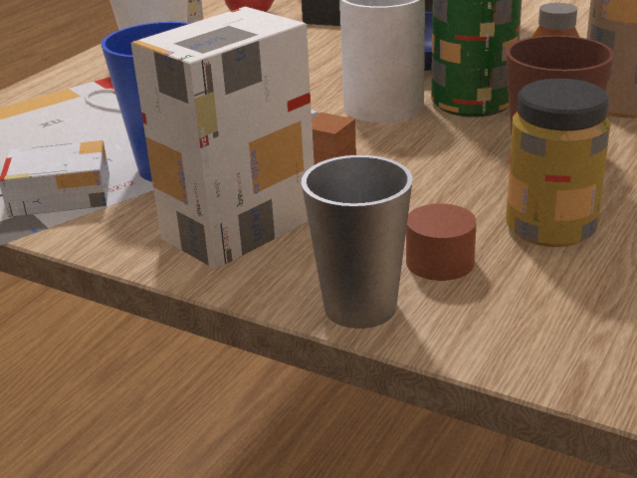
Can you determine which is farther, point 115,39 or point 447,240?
point 115,39

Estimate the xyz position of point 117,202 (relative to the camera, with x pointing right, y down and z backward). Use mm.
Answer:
(-162, -29, -748)

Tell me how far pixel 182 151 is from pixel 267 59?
8.4 centimetres

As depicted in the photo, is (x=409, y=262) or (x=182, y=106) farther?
(x=409, y=262)

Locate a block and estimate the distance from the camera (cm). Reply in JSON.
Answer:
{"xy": [332, 136], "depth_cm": 76.4}

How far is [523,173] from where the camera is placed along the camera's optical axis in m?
0.64

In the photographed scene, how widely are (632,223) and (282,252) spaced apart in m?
0.26

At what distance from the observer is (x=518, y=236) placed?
0.67 meters

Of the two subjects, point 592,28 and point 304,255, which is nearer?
point 304,255

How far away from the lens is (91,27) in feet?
10.55

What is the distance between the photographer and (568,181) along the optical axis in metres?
0.63

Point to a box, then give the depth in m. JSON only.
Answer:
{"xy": [227, 130], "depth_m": 0.616}

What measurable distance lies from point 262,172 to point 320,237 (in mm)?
115

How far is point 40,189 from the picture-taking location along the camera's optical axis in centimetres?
72.7

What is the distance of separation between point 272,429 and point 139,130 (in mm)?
770

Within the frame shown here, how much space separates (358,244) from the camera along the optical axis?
54.6 centimetres

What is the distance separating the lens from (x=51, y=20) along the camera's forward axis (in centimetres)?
330.8

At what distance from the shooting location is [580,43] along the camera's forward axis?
72.6cm

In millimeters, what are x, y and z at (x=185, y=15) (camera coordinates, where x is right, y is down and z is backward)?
(-146, -245, -1015)
